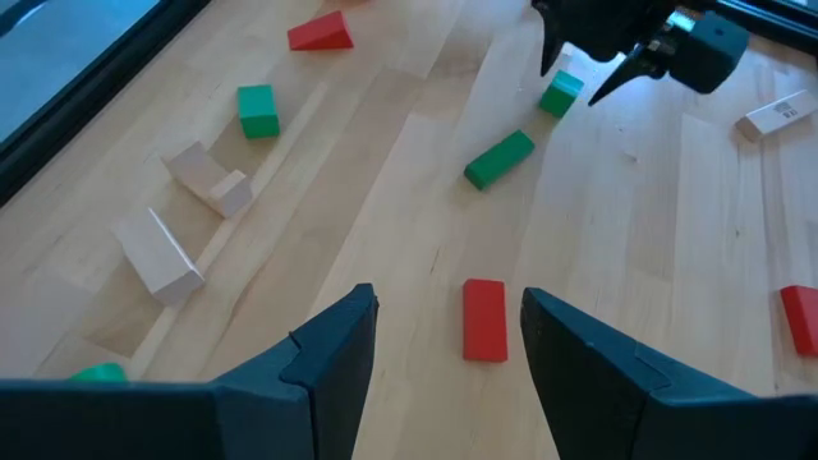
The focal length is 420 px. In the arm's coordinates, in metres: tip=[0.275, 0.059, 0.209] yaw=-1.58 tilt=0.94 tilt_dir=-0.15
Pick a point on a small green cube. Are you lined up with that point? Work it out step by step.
Small green cube: pixel (560, 95)
Where the gripper would land if lowered straight down: (373, 427)
Gap right in the image ≈ 0.171 m
Gap up in the image ≈ 0.310 m
Image right, in the arm's axes = (cos(yaw), sin(yaw)) = (cos(-1.58), sin(-1.58)) = (-0.009, -1.000)
Image up, in the arm's axes = (-sin(yaw), cos(yaw)) = (1.000, -0.009)
Move = gap right * image right + gap up * image up = 0.171 * (-0.009, -1.000) + 0.310 * (1.000, -0.009) = (0.308, -0.174) m
New position = tip + move = (0.275, 0.059) + (0.308, -0.174) = (0.583, -0.115) m
Length of the move = sqrt(0.308^2 + (-0.174)^2) = 0.354 m
Lined up (within 0.02 m)? 0.354 >= 0.02, so no
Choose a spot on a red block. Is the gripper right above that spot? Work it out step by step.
Red block: pixel (483, 293)
Where the gripper would land if lowered straight down: (373, 427)
Gap right in the image ≈ 0.081 m
Gap up in the image ≈ 0.098 m
Image right, in the arm's axes = (cos(yaw), sin(yaw)) = (cos(-1.58), sin(-1.58)) = (-0.009, -1.000)
Image up, in the arm's axes = (-sin(yaw), cos(yaw)) = (1.000, -0.009)
Move = gap right * image right + gap up * image up = 0.081 * (-0.009, -1.000) + 0.098 * (1.000, -0.009) = (0.097, -0.082) m
New position = tip + move = (0.275, 0.059) + (0.097, -0.082) = (0.372, -0.023) m
Length of the move = sqrt(0.097^2 + (-0.082)^2) = 0.127 m
Lined up (within 0.02 m)? 0.127 >= 0.02, so no
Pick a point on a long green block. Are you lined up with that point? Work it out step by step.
Long green block: pixel (513, 151)
Where the gripper would land if lowered straight down: (373, 427)
Gap right in the image ≈ 0.119 m
Gap up in the image ≈ 0.241 m
Image right, in the arm's axes = (cos(yaw), sin(yaw)) = (cos(-1.58), sin(-1.58)) = (-0.009, -1.000)
Image up, in the arm's axes = (-sin(yaw), cos(yaw)) = (1.000, -0.009)
Move = gap right * image right + gap up * image up = 0.119 * (-0.009, -1.000) + 0.241 * (1.000, -0.009) = (0.240, -0.121) m
New position = tip + move = (0.275, 0.059) + (0.240, -0.121) = (0.515, -0.062) m
Length of the move = sqrt(0.240^2 + (-0.121)^2) = 0.269 m
Lined up (within 0.02 m)? 0.269 >= 0.02, so no
